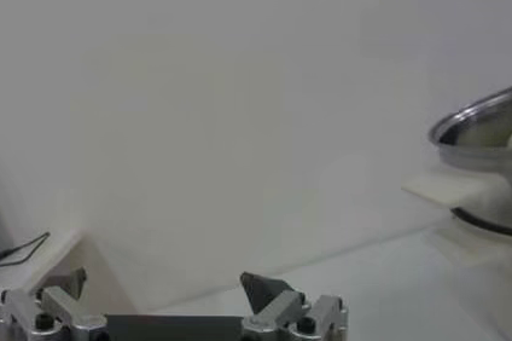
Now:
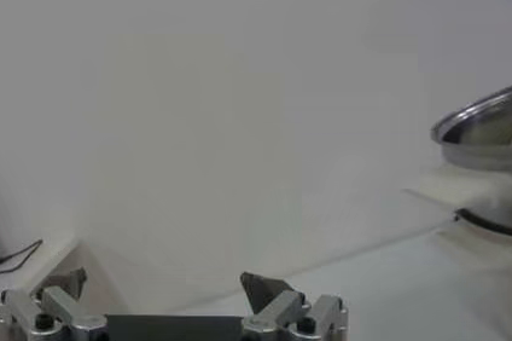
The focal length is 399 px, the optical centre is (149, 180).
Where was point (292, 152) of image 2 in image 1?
[294, 150]
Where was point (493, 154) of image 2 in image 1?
[486, 155]
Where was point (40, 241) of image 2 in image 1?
[47, 233]
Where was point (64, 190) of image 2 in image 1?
[70, 184]
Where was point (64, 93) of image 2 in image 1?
[70, 89]
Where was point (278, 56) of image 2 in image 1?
[281, 54]
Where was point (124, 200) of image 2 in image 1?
[129, 194]
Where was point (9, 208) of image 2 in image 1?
[15, 202]
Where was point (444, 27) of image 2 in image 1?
[447, 26]
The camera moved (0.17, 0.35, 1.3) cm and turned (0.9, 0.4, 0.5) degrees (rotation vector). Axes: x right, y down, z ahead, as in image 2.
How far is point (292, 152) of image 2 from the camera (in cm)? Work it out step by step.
In image 1: (294, 150)
Lens distortion: small
Corrected for the turn = (294, 150) rotated by (-0.9, -0.4, -0.5) degrees = (290, 155)
Disparity in y = 155 - 152 = 3 px, too small to triangulate
Depth by eye ≈ 66.3 cm
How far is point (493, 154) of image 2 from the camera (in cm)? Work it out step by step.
In image 1: (486, 155)
Lens distortion: too large to triangulate
Depth by eye ≈ 29.6 cm
